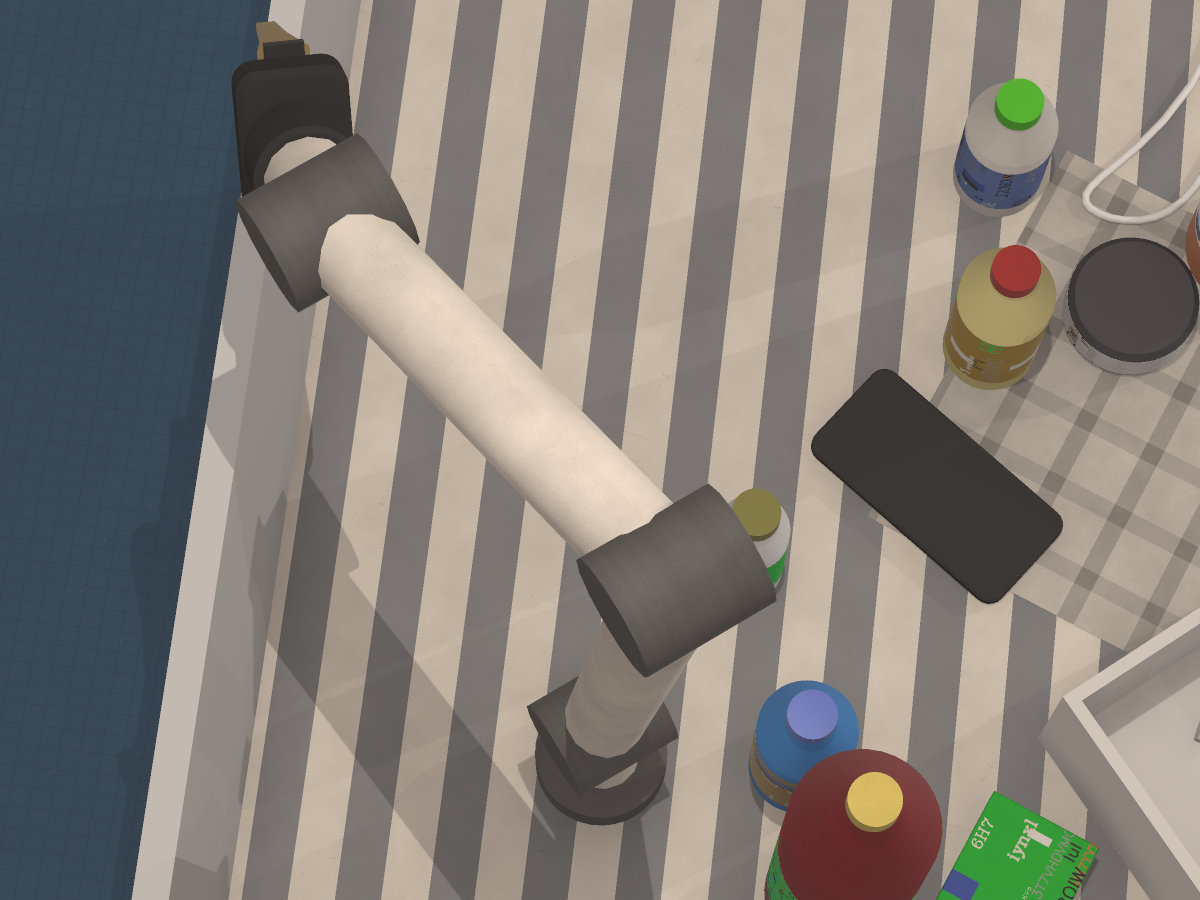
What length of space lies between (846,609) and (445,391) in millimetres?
660

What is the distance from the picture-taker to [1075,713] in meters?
2.14

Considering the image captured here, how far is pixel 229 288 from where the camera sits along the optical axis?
2040 millimetres

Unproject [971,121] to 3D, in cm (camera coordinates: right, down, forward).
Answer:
(23.6, -20.9, 227.1)

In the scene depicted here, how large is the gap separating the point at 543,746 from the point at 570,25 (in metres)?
0.50

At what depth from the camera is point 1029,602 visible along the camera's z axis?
89.73 inches

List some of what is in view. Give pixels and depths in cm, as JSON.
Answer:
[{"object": "phone", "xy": [937, 486], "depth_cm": 229.2}]

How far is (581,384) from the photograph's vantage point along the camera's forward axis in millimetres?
2318

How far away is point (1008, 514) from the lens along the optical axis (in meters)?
2.29

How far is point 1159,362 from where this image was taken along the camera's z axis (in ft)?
7.56

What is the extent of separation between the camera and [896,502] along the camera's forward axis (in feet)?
7.51

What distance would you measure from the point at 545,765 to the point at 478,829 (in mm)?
64

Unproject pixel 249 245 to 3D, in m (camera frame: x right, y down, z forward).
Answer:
(-0.201, -0.117, 2.048)

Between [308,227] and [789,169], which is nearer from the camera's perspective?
[308,227]

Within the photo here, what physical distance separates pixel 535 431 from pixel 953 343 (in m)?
0.69

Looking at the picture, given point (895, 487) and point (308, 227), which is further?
point (895, 487)

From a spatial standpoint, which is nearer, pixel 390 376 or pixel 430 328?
pixel 430 328

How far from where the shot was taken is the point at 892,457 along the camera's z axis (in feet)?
7.54
